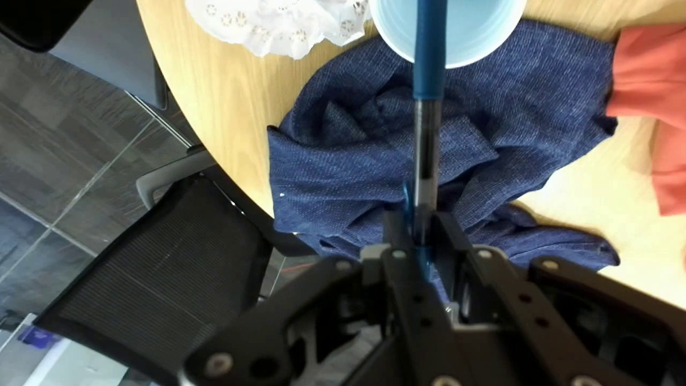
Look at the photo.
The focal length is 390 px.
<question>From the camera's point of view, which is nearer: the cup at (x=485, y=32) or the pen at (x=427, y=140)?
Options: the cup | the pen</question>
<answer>the pen</answer>
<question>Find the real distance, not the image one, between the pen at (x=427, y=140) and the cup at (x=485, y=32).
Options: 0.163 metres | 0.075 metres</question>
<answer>0.163 metres</answer>
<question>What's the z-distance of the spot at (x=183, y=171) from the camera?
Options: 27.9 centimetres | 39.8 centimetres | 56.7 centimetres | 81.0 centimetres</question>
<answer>81.0 centimetres</answer>
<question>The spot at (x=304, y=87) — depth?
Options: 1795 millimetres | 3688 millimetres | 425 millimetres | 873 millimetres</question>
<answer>425 millimetres</answer>
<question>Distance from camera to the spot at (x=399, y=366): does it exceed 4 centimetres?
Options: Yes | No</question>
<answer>Yes</answer>
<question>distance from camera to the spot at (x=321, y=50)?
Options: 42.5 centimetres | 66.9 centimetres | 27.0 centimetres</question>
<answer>42.5 centimetres</answer>
